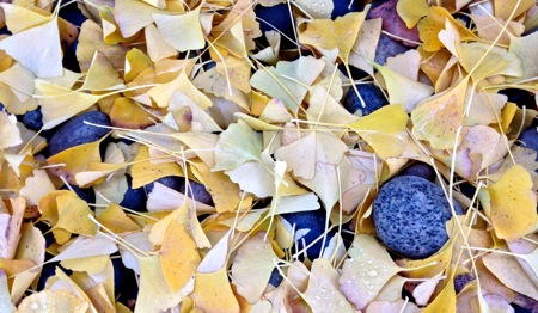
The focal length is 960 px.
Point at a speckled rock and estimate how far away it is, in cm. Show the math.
Location: (411, 216)
Opposite edges: (393, 178), (430, 255)
Apparent span = √((430 - 393)² + (255 - 178)²) = 85 px
Physical span ≈ 5.9 cm
Distance = focal length · physical span / apparent span = 960 · 5.9 / 85 = 66.6 cm
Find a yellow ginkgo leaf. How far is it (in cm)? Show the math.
Location: (440, 117)
Opposite edges: (426, 140), (468, 77)
Apparent span = √((468 - 426)² + (140 - 77)²) = 76 px
Physical span ≈ 5.4 cm
Distance = focal length · physical span / apparent span = 960 · 5.4 / 76 = 68.2 cm
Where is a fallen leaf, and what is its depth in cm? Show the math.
Location: (178, 256)
Opposite edges: (176, 220), (179, 288)
Apparent span = √((179 - 176)² + (288 - 220)²) = 68 px
Physical span ≈ 4.7 cm
Distance = focal length · physical span / apparent span = 960 · 4.7 / 68 = 66.4 cm
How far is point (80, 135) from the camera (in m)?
0.712
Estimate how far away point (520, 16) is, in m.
0.720
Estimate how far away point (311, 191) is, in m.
0.691
